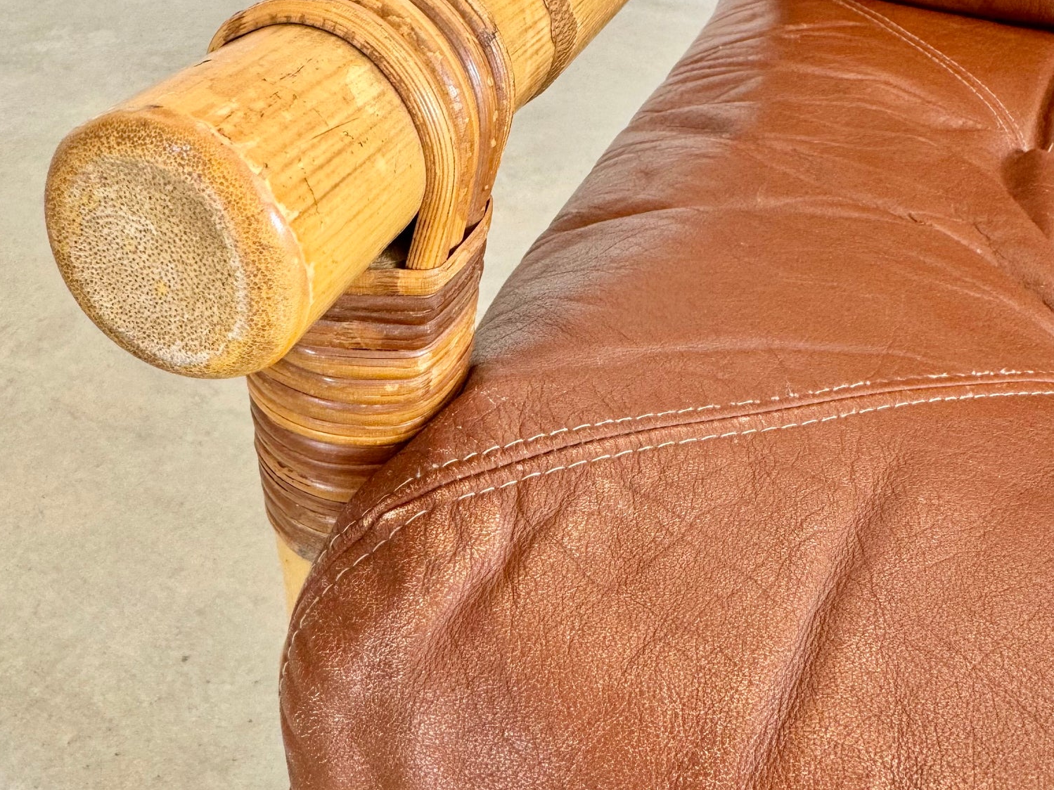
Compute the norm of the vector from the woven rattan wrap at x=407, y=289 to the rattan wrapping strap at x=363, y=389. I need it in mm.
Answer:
38 mm
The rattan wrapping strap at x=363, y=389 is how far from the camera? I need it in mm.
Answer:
441 mm
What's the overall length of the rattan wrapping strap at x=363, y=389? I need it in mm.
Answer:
104 mm
